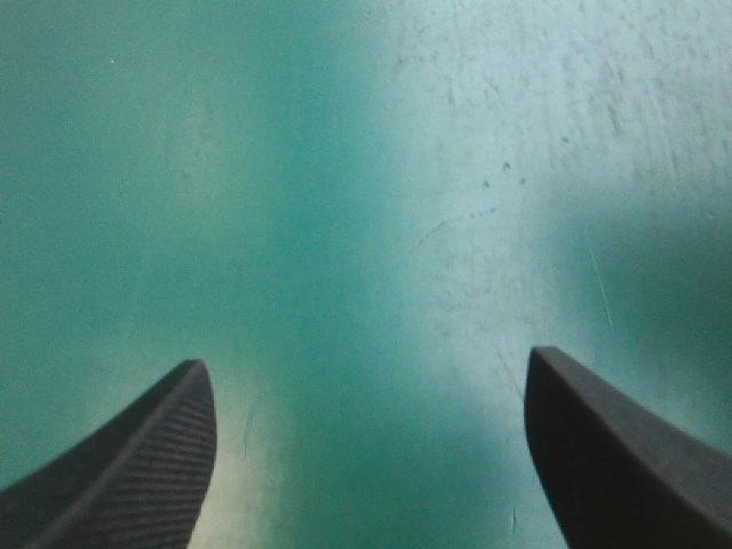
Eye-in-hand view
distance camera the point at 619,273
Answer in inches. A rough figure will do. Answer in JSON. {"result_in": 10}
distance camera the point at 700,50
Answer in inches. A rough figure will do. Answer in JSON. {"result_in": 11}
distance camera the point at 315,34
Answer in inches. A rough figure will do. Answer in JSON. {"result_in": 12}
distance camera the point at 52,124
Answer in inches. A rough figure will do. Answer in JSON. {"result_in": 12}
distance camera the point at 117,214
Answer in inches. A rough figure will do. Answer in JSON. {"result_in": 12}
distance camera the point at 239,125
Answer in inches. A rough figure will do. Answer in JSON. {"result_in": 12}
